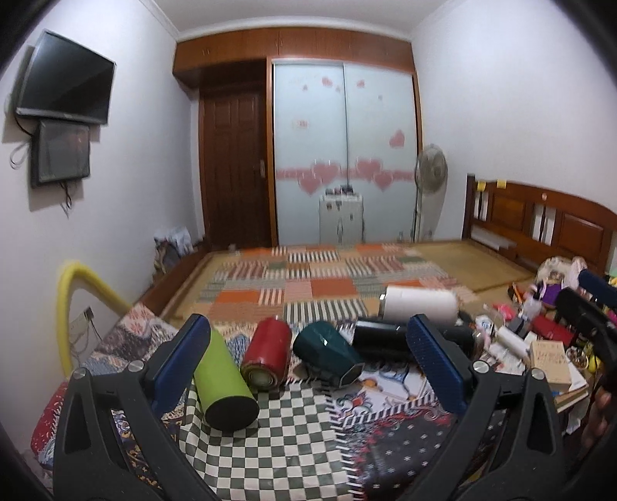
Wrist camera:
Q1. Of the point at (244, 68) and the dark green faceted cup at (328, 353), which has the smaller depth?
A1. the dark green faceted cup at (328, 353)

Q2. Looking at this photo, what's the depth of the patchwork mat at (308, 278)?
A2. about 107.4 cm

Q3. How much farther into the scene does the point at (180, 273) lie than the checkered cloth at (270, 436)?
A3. about 77.4 cm

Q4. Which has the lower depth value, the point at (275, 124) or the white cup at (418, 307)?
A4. the white cup at (418, 307)

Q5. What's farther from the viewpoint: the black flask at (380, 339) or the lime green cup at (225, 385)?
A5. the black flask

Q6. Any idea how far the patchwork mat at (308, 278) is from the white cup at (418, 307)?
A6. about 75.0 cm

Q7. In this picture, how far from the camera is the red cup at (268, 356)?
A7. about 28.4 cm

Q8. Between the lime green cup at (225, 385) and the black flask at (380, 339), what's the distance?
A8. about 21.5 cm

